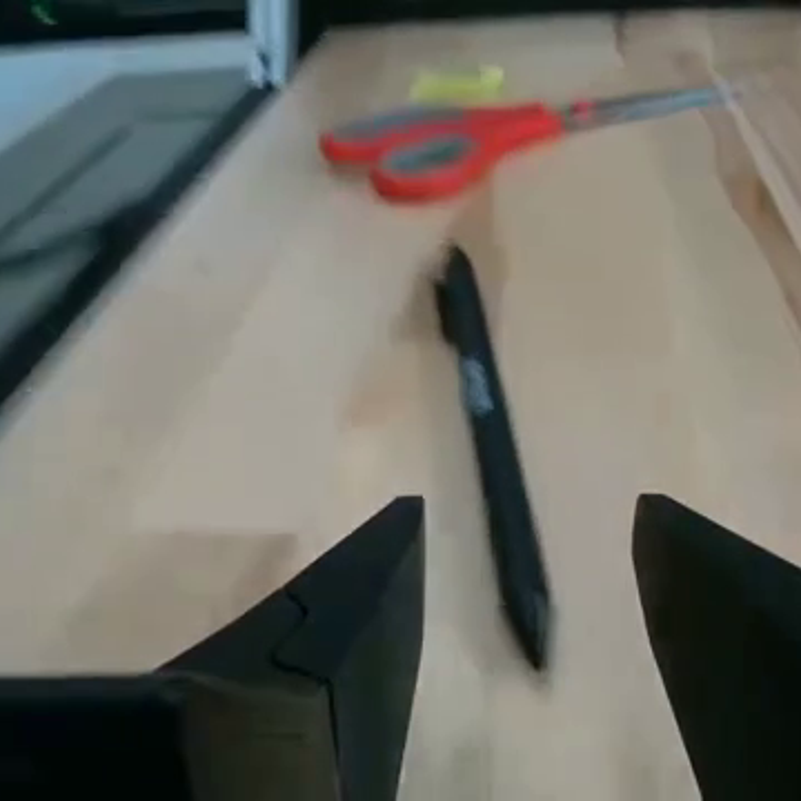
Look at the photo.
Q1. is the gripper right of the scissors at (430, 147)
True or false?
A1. true

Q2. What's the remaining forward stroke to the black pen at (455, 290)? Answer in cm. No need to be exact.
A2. 11

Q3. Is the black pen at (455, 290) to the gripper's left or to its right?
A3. left

